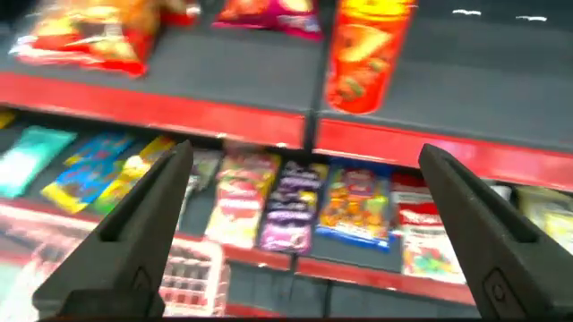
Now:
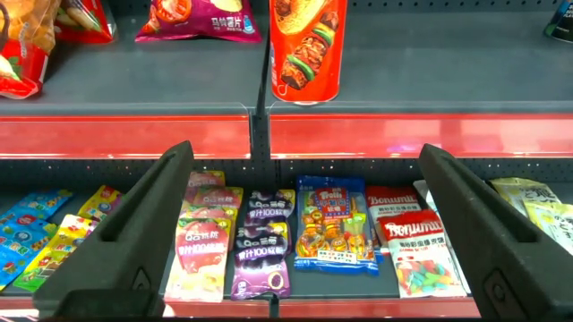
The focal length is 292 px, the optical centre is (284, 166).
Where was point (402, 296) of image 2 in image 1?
[405, 273]
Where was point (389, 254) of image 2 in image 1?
[400, 236]
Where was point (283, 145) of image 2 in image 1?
[326, 143]
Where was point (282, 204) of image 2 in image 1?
[313, 176]
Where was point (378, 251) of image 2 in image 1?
[391, 232]
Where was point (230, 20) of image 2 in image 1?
[296, 18]
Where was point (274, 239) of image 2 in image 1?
[301, 205]
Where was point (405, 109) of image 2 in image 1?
[432, 130]
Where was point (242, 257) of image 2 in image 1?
[272, 216]
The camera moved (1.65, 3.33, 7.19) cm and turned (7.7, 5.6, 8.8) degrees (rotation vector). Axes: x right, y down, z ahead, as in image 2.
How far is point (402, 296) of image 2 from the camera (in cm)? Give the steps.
In image 1: (405, 273)
Lens distortion: small
Without the rotation = (405, 273) rotated by (-7.7, -5.6, -8.8) degrees = (396, 296)
Disparity in x = 396 - 402 = -6 px, too small to triangulate
Depth by eye: about 54.1 cm
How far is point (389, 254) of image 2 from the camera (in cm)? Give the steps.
In image 1: (400, 236)
Lens distortion: small
Without the rotation = (400, 236) rotated by (-7.7, -5.6, -8.8) degrees = (384, 259)
Disparity in x = 384 - 389 = -5 px, too small to triangulate
Depth by eye: about 59.4 cm
